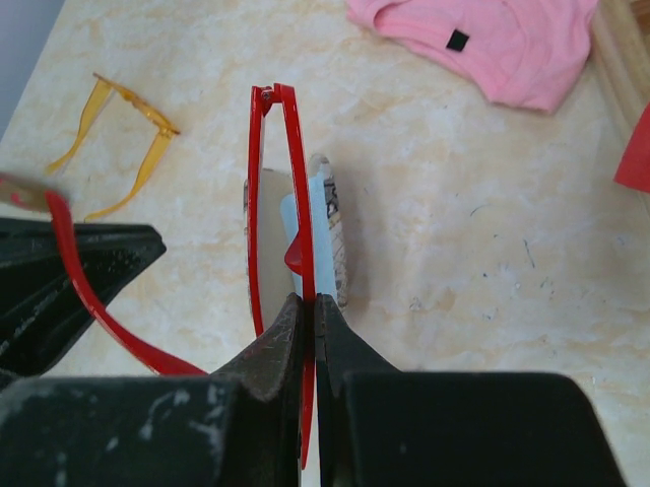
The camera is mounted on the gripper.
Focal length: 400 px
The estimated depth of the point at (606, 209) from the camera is 12.4 in.
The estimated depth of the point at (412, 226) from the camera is 14.2 in.
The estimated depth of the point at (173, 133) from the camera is 18.6 in.
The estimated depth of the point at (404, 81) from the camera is 15.8 in.
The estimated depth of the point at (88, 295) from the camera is 6.2 in.
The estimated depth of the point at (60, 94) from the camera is 22.7 in.
